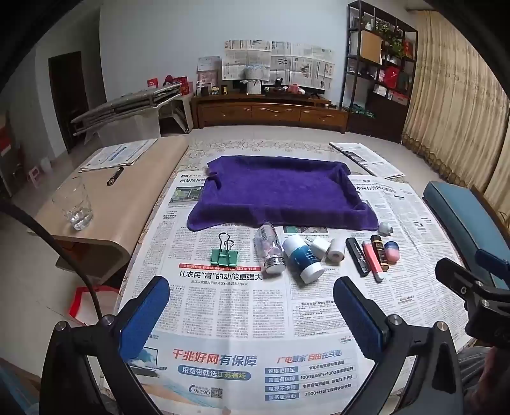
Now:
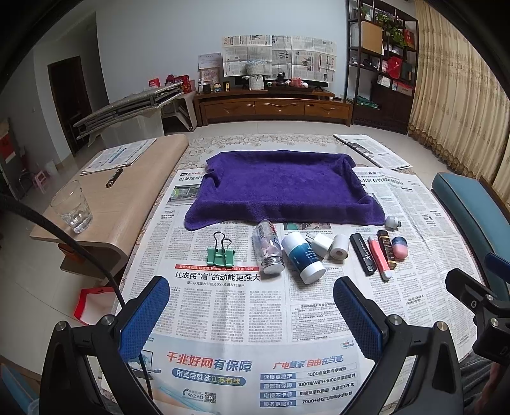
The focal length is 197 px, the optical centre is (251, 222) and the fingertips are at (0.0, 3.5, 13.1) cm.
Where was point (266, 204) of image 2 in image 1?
[268, 208]
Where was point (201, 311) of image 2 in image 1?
[206, 308]
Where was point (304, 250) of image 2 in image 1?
[304, 252]
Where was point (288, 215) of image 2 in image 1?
[289, 218]
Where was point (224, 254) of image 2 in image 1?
[228, 255]
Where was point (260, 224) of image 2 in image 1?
[262, 226]
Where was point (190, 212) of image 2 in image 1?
[193, 213]
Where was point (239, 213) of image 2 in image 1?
[241, 216]
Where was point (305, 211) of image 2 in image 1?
[304, 215]
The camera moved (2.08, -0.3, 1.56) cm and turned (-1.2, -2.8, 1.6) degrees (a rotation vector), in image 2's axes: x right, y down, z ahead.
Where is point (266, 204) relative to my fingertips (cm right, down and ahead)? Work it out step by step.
Same point in image 1: (268, 208)
Lens distortion: small
Corrected for the turn = (268, 208) rotated by (1.2, 2.8, -1.6) degrees = (277, 203)
Parallax in x = 277 - 266 = 11 px
Pixels from centre = 277 - 251 = 26 px
Depth = (focal length · move right - pixels from centre · move ahead) / parallax = (197 · 2.08 - 26 · 1.56) / 11 = (409.76 - 40.56) / 11 = 369.2 / 11 = 33.6 cm
Right of the camera = (x - centre x) · depth / focal length = (266 - 251) · 33.6 / 197 = 2.6 cm
Down from the camera = (y - centre y) · depth / focal length = (204 - 222) · 33.6 / 197 = -3.1 cm
From the fingertips = (right, down, depth) - fingertips = (2.6, -3.1, 33.6) - (0.0, 3.5, 13.1) = (2.6, -6.6, 20.5) cm
Is that point where the fingertips would close? no
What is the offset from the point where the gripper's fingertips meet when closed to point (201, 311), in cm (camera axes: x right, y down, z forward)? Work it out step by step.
Same point in image 1: (206, 308)
Lens distortion: large, but it mostly cancels out here
Corrected for the turn = (206, 308) rotated by (1.2, 2.8, -1.6) degrees = (219, 303)
Parallax in x = 219 - 201 = 18 px
Pixels from centre = 219 - 251 = -32 px
Depth = (focal length · move right - pixels from centre · move ahead) / parallax = (197 · 2.08 - (-32) · 1.56) / 18 = (409.76 - (-49.92)) / 18 = 459.68 / 18 = 25.5 cm
Right of the camera ≈ -7.3 cm
Down from the camera ≈ 12.7 cm
From the fingertips = (right, down, depth) - fingertips = (-7.3, 12.7, 25.5) - (0.0, 3.5, 13.1) = (-7.3, 9.2, 12.4) cm
Is that point where the fingertips would close? no
